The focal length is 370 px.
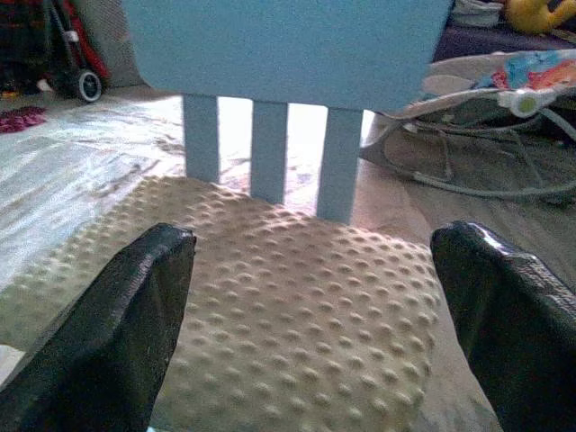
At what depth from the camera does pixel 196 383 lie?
270 mm

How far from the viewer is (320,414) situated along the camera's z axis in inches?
9.97

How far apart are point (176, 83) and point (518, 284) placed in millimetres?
440

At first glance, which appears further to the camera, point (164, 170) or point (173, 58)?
point (164, 170)

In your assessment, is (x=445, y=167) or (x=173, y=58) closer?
(x=173, y=58)

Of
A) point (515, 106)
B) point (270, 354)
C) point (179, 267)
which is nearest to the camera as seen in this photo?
point (179, 267)

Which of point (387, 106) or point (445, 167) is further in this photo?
point (445, 167)

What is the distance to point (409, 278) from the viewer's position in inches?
14.02

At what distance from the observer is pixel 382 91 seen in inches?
15.49

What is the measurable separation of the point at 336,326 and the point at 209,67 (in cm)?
31.3

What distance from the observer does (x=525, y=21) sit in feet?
4.065

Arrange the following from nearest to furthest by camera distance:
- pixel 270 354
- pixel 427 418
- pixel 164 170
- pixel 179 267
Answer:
pixel 179 267
pixel 270 354
pixel 427 418
pixel 164 170

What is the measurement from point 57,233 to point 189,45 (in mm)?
700

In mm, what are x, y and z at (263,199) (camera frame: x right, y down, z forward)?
(-34, -18, 469)

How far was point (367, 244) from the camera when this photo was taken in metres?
0.394

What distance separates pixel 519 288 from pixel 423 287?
29.9 cm

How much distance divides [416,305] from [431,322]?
0.019m

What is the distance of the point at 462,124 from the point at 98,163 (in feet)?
3.565

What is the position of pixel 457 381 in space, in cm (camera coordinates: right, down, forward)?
(28.8, 28.9, 63.2)

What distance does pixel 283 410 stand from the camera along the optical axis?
10.04 inches

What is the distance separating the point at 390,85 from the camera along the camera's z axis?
39.0 cm

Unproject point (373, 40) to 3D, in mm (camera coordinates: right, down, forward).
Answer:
(86, -176, 375)

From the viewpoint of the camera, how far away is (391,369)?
276mm
